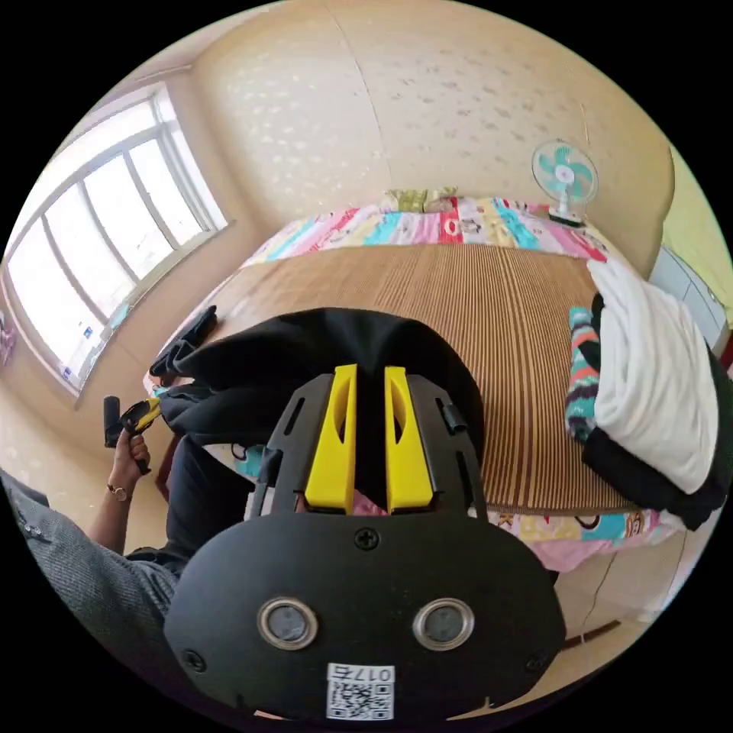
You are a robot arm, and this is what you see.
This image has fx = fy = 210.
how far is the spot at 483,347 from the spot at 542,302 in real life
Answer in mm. 257
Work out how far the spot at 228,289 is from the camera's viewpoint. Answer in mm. 1007
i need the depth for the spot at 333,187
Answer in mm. 1189
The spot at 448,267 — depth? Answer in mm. 595
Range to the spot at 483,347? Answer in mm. 402
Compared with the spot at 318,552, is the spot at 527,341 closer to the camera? nope
